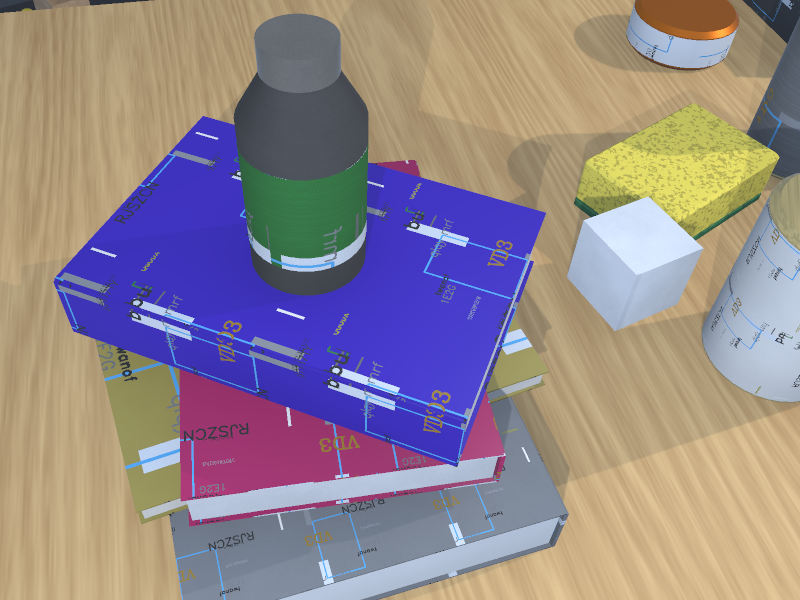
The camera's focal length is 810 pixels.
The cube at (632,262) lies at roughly 0.450 m from the camera.
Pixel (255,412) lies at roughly 0.349 m from the camera.
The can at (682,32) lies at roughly 0.642 m from the camera.
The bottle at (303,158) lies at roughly 0.292 m from the camera.
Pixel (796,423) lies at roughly 0.443 m from the camera.
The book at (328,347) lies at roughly 0.330 m from the camera.
